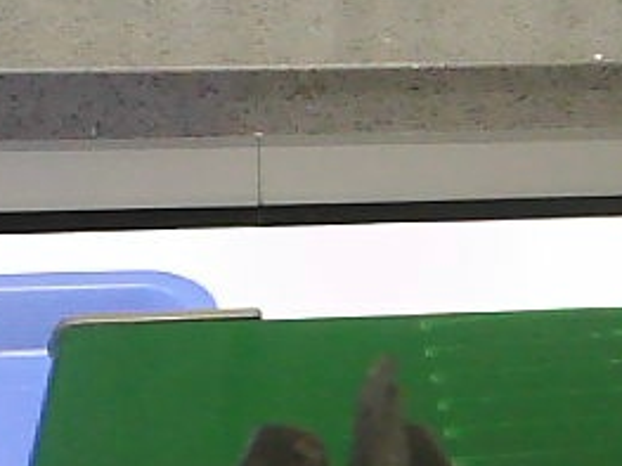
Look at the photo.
The 3D distance between the surface at (126, 34) and the surface at (386, 436) comes to 54.2 centimetres.
For the surface at (126, 34) versus the surface at (585, 431), closer to the camera is the surface at (585, 431).
From the lens, the surface at (337, 93) is about 59.7 centimetres away.
The vector from the surface at (495, 145) to the surface at (585, 431) has a length of 25.5 centimetres.
From the camera's viewpoint, the farther of the surface at (495, 145) and the surface at (580, 452) is the surface at (495, 145).
Between the surface at (386, 436) and the surface at (280, 199), the nearer to the camera turns out to be the surface at (386, 436).
